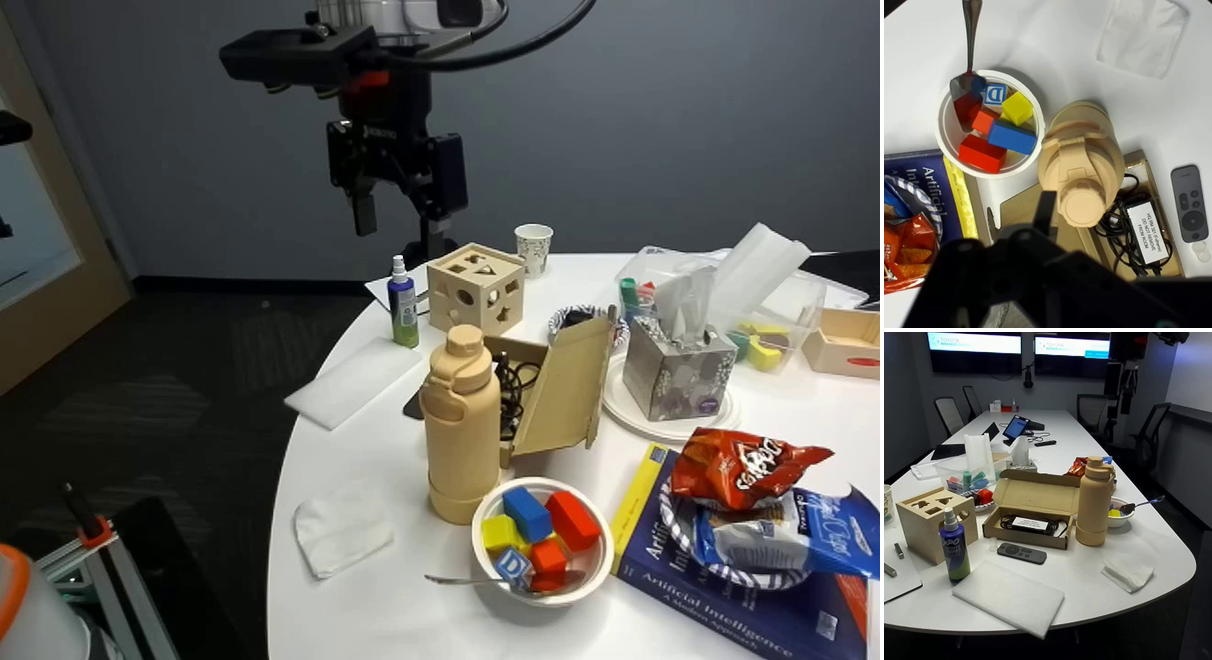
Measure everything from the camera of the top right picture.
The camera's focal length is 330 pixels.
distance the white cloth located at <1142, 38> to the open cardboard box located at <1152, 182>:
216 mm
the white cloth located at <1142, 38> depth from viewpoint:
465 mm
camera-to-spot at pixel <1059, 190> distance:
295 mm
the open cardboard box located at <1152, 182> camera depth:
519 mm
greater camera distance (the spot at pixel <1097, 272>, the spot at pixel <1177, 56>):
the spot at pixel <1177, 56>
